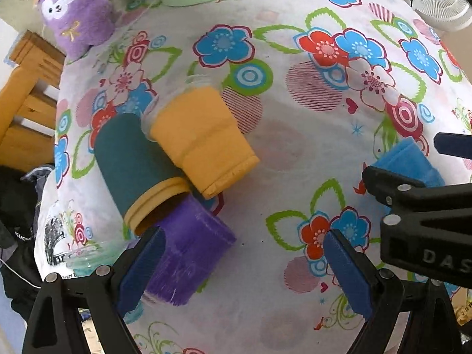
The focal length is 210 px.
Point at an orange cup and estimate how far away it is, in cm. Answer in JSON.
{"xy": [196, 130], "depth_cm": 13.8}
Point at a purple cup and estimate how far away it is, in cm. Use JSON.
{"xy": [198, 238], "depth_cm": 13.4}
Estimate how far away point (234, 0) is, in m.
0.238
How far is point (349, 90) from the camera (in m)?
0.189
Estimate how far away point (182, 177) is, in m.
0.161
